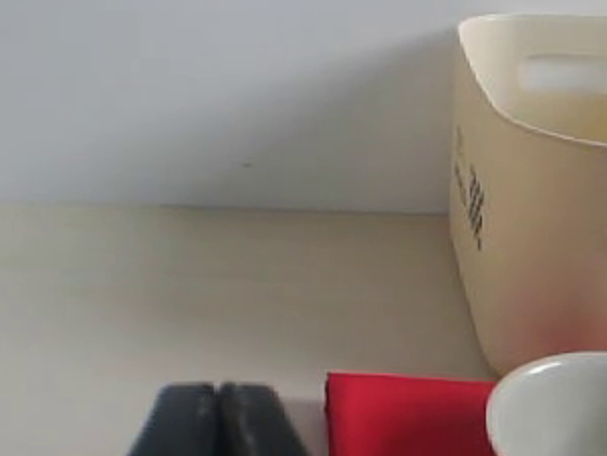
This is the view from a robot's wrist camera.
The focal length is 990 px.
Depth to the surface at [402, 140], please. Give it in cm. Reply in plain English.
68.8 centimeters.

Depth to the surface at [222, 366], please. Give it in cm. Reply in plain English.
53.0 centimeters.

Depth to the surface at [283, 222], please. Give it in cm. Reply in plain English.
69.7 centimeters.

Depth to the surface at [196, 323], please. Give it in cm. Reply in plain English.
56.9 centimeters.

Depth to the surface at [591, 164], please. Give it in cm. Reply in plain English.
45.5 centimeters.

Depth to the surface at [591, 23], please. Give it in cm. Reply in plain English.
65.7 centimeters.

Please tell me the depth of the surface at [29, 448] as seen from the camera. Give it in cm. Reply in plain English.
The depth is 46.0 centimeters.

